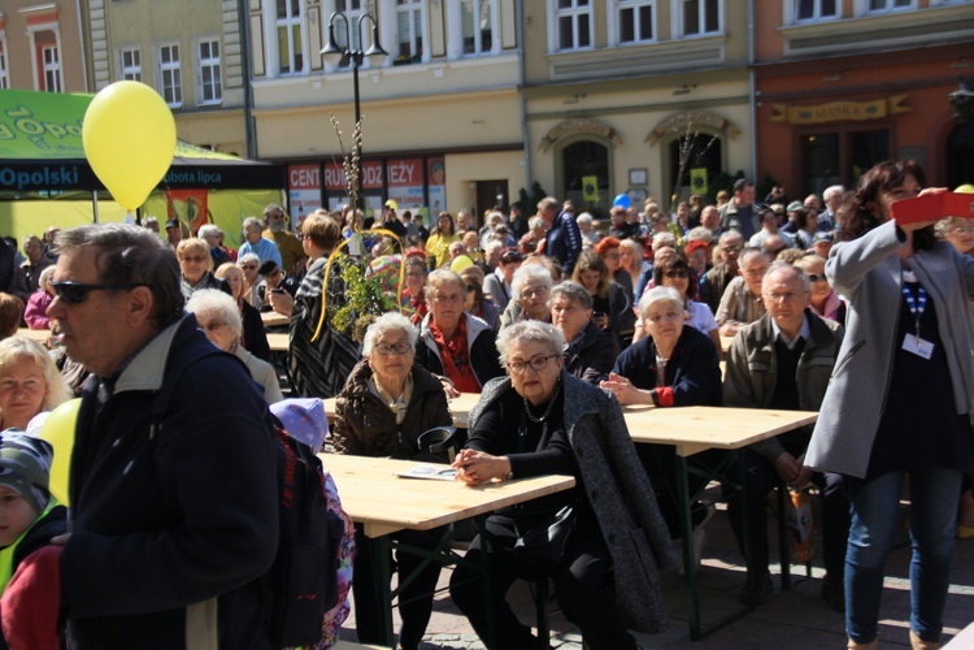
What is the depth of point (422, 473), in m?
4.54
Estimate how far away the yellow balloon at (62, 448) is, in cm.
352.0
